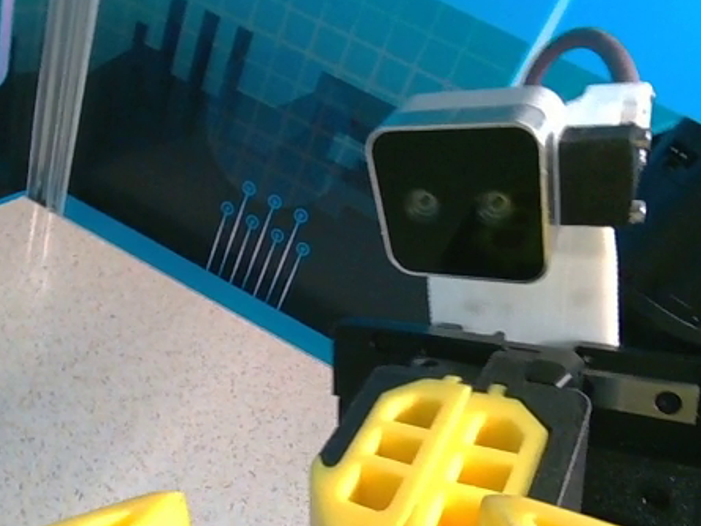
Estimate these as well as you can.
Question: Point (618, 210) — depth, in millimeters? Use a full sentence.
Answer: The z-distance from the camera to point (618, 210) is 145 mm.

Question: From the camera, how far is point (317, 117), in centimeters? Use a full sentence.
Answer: In this image, the depth of point (317, 117) is roughly 70.1 cm.

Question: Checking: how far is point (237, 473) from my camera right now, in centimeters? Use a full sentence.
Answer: Point (237, 473) appears at a camera distance of 55.2 cm.

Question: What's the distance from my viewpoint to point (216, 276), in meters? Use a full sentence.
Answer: From the lens, point (216, 276) is about 0.817 m away.

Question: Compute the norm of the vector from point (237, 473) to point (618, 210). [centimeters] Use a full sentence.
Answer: The distance of point (237, 473) from point (618, 210) is about 48.6 cm.

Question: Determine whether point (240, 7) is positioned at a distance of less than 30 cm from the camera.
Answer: no

